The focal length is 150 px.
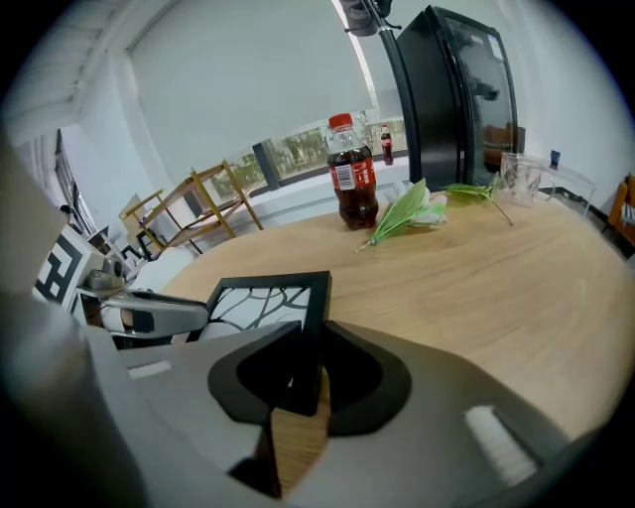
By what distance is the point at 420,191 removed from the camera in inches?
6.29

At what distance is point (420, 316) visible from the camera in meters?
0.102

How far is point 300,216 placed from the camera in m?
0.941

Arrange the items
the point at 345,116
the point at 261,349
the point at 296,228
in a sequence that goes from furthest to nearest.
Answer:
the point at 296,228, the point at 345,116, the point at 261,349

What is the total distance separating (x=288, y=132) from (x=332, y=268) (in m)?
1.061

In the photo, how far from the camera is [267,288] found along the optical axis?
0.146 metres

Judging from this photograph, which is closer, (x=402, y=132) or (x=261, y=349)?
(x=261, y=349)

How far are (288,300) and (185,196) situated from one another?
5.392ft

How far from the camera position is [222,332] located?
11.9 cm

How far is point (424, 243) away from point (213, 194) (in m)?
1.567

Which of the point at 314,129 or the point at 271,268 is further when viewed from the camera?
the point at 314,129

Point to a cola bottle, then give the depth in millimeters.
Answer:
(352, 173), 168 millimeters

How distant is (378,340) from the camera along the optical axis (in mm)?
69

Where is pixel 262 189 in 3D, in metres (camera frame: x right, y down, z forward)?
(-0.414, -0.453, 1.098)

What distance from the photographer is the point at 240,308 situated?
0.450 feet

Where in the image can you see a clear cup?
(522, 177)

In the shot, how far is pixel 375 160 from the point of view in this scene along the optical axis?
0.917 metres

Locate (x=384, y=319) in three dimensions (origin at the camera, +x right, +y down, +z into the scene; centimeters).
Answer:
(5.7, 6.1, 11.1)

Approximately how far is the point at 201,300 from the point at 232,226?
936 mm
